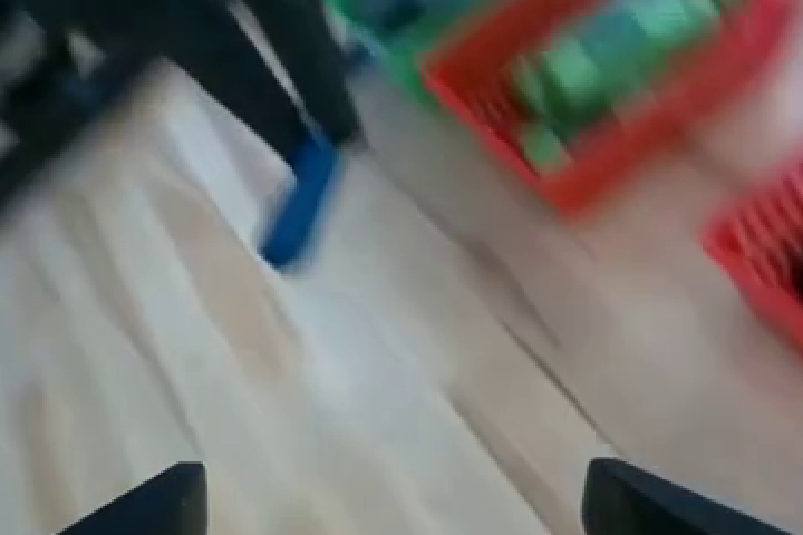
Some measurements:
- Estimate the camera's range to the red basket at (467, 70). (Unit: mm)
- 389 mm
- Need the left-right offset of the red basket at (467, 70) wrt the fingertips. (Unit: mm)
- Right 56 mm
